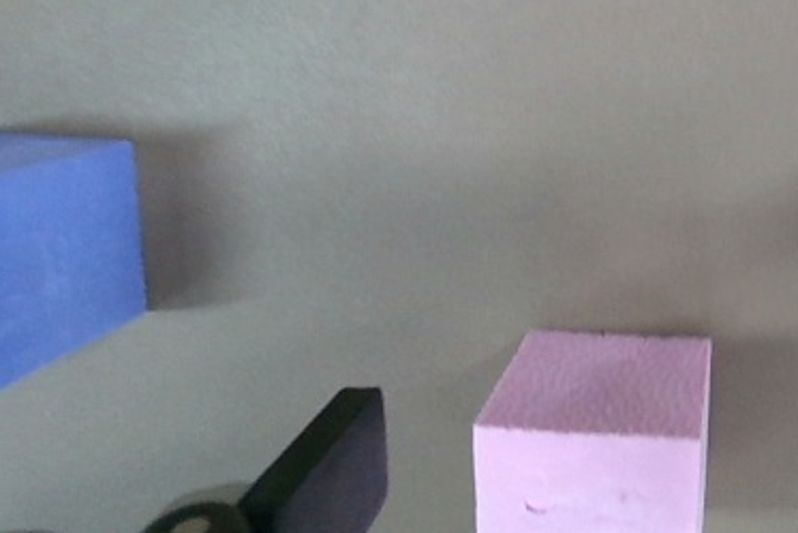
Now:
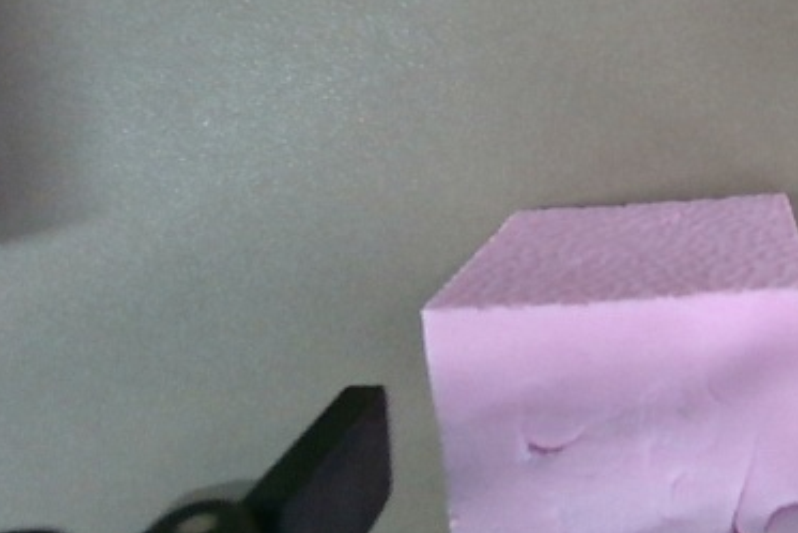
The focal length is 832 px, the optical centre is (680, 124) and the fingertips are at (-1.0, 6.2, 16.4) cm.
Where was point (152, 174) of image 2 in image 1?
[285, 274]
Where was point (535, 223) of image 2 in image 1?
[543, 346]
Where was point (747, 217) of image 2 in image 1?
[678, 362]
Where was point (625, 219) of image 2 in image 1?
[601, 350]
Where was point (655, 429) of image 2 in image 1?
[601, 505]
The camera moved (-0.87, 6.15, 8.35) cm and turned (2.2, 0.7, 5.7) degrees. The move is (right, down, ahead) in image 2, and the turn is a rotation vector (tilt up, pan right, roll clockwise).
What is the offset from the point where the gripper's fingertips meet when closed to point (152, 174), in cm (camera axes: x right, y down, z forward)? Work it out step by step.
Match in image 1: (285, 274)
Lens distortion: small
With the camera's turn undone = (285, 274) rotated by (-2.2, -0.7, -5.7) degrees = (288, 348)
Parallax in y = 348 − 174 = 174 px
Pixels from centre = 348 − 124 = 224 px
Depth = (focal length × move down − pixels from centre × move ahead) ÷ parallax = (832 × 6.15 − 224 × 8.35) ÷ 174 = (5116.8 − 1870.4) ÷ 174 = 3246.4 ÷ 174 = 18.7 cm
Right of the camera = (x − centre x) × depth ÷ focal length = (152 − 680) × 18.7 ÷ 832 = -11.9 cm
Down from the camera = (y − centre y) × depth ÷ focal length = (174 − 124) × 18.7 ÷ 832 = 1.1 cm
From the fingertips = (right, down, depth) − fingertips = (-11.9, 1.1, 18.7) − (-1.0, 6.2, 16.4) = (-10.9, -5.1, 2.3) cm
Is that point where the fingertips would close? no
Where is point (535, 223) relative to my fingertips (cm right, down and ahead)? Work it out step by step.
Match in image 1: (543, 346)
Lens distortion: small
With the camera's turn undone = (543, 346) rotated by (-2.2, -0.7, -5.7) degrees = (556, 394)
Parallax in y = 394 − 223 = 171 px
Pixels from centre = 394 − 124 = 270 px
Depth = (focal length × move down − pixels from centre × move ahead) ÷ parallax = (832 × 6.15 − 270 × 8.35) ÷ 171 = (5116.8 − 2254.5) ÷ 171 = 2862.3 ÷ 171 = 16.7 cm
Right of the camera = (x − centre x) × depth ÷ focal length = (535 − 680) × 16.7 ÷ 832 = -2.9 cm
Down from the camera = (y − centre y) × depth ÷ focal length = (223 − 124) × 16.7 ÷ 832 = 2.0 cm
From the fingertips = (right, down, depth) − fingertips = (-2.9, 2.0, 16.7) − (-1.0, 6.2, 16.4) = (-1.9, -4.2, 0.3) cm
Is that point where the fingertips would close? no
